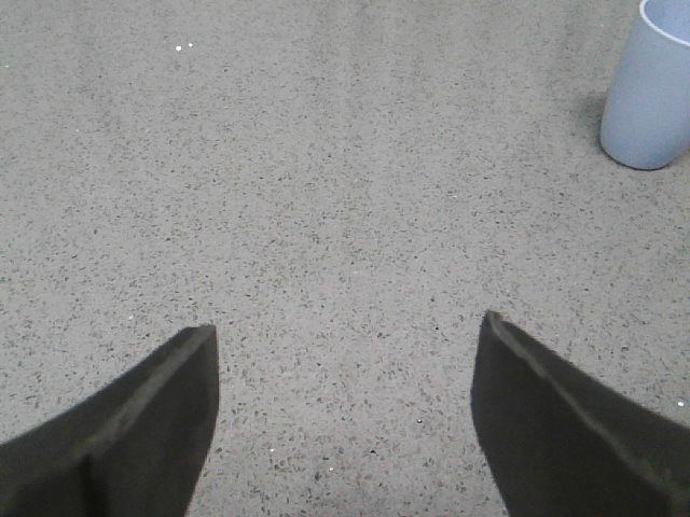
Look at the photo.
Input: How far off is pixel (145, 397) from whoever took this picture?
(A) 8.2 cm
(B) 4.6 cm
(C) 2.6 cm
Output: (A)
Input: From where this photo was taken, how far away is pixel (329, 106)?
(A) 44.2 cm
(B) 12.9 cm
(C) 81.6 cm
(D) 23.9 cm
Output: (A)
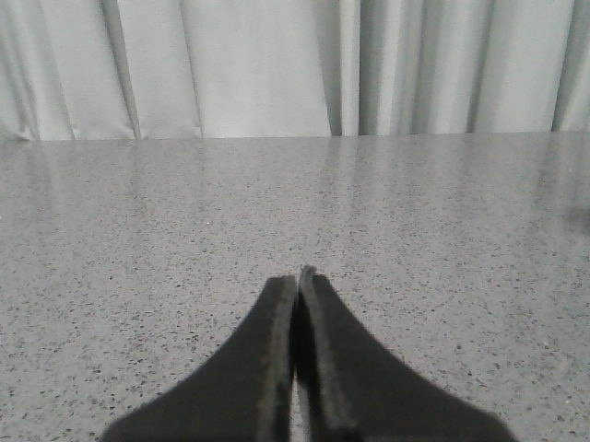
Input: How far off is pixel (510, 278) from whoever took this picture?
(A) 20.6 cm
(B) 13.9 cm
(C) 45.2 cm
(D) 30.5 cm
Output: (D)
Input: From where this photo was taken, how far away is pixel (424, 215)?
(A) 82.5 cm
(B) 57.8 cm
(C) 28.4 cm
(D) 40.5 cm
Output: (D)
